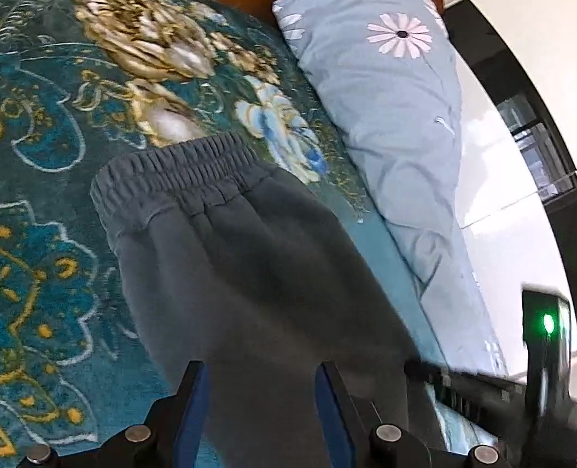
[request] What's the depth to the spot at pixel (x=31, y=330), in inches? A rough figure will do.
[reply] 4 inches
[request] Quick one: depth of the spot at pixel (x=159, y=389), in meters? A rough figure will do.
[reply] 0.14 meters
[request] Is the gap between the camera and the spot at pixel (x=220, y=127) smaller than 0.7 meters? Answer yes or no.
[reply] Yes
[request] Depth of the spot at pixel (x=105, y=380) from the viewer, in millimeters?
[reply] 125 millimeters
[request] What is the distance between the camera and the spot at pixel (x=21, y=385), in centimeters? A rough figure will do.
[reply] 9 centimeters
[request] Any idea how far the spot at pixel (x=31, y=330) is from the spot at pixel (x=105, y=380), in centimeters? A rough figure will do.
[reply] 4 centimeters
